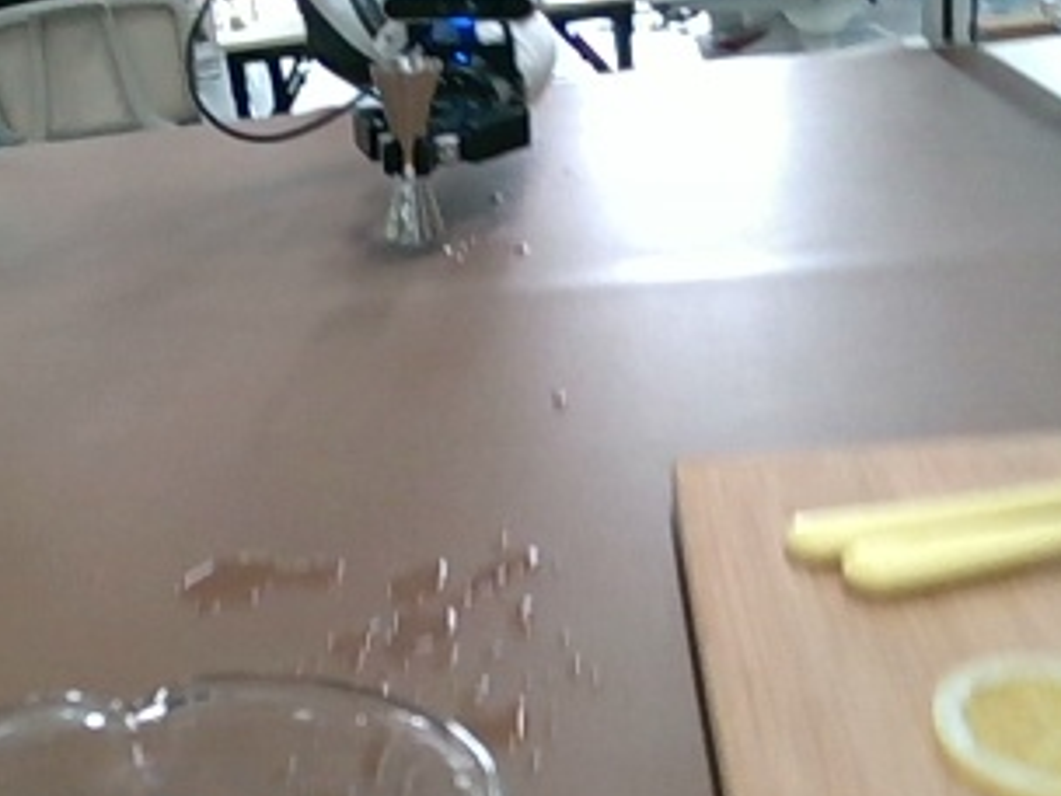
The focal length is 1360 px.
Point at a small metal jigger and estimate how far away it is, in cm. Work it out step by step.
Location: (403, 78)
Edges: (408, 54), (408, 246)
Span in the image = 246 − 54 = 192 px
Physical span ≈ 13.7 cm
Depth = focal length × physical span / span in the image = 1360 × 13.7 / 192 = 97.0 cm
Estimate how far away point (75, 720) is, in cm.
14.9
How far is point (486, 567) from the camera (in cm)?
49.8
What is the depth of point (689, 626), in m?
0.441
